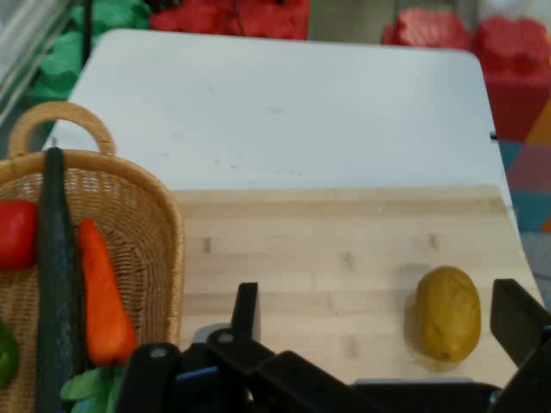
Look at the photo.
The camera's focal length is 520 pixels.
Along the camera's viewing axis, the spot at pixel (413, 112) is 73 cm out.
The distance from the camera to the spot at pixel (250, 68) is 79 cm.
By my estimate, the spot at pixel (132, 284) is 51 cm from the camera.
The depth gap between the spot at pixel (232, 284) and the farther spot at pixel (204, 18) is 50 cm.
